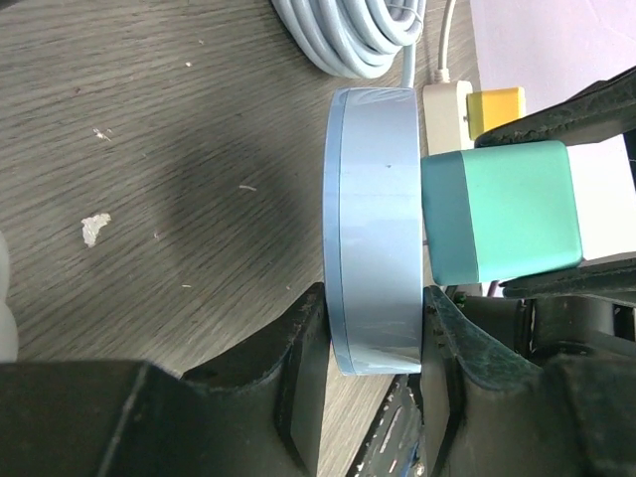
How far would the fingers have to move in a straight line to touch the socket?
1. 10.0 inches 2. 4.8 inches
1
